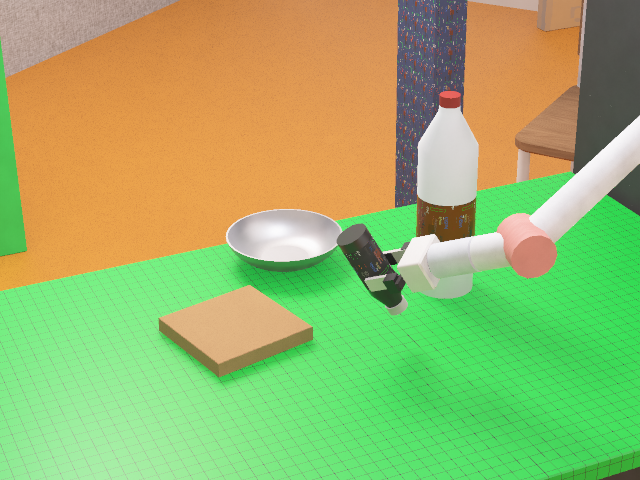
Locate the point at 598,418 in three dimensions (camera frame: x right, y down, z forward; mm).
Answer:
(361, 231, 1714)

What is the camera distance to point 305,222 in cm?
217.6

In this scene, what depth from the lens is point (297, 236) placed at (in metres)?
2.169

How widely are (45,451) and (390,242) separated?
73.1 cm

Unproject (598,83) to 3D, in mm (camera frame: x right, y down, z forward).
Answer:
(484, -272, 2303)

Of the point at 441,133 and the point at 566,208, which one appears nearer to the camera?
the point at 566,208

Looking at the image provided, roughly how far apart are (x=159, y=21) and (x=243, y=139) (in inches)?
51.77

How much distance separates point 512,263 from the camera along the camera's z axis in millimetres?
1659

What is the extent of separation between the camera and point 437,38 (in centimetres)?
316.6

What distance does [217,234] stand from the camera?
3.632 metres

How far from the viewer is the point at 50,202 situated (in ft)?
12.563

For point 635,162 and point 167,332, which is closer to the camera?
point 635,162

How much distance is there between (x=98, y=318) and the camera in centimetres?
195.9

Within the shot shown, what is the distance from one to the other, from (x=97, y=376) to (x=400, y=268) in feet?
1.451

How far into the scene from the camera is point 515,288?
2025 millimetres

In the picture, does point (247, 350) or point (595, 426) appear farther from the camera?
point (247, 350)

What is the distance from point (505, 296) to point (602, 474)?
0.420 meters
